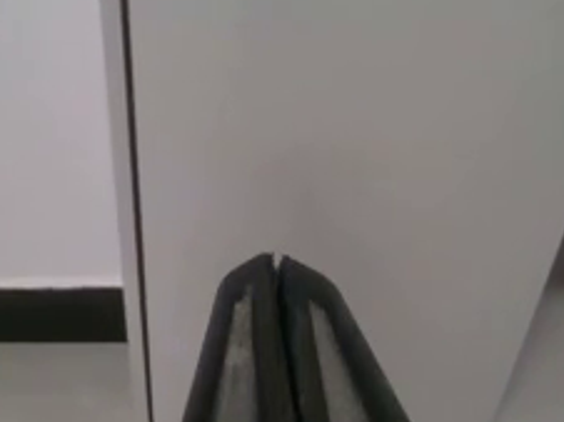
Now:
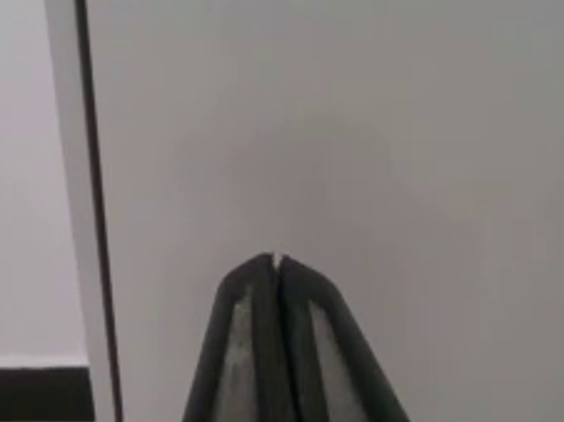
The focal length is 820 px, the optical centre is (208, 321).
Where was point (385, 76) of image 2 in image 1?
out of view
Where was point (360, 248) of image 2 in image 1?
[337, 106]
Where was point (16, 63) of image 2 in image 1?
[49, 0]
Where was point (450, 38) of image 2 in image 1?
out of view
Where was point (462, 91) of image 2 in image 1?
out of view
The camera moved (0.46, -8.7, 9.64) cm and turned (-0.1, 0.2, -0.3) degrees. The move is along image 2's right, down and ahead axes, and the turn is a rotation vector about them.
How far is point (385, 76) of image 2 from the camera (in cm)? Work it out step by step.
Same point in image 1: out of view, so can't triangulate
Estimated depth ≈ 29.7 cm
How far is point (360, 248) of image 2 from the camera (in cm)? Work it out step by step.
Same point in image 1: (337, 106)
Lens distortion: small
Corrected for the turn = (337, 106) rotated by (0.1, -0.2, 0.3) degrees = (335, 105)
Parallax in y = 105 - 248 = -143 px
Pixels from centre = 105 - 321 = -216 px
Depth = (focal length · move down - pixels from centre · move ahead) / parallax = (820 · (-8.7) - (-216) · 9.64) / (-143) = (-7134 - (-2082.24)) / (-143) = -5051.76 / (-143) = 35.3 cm
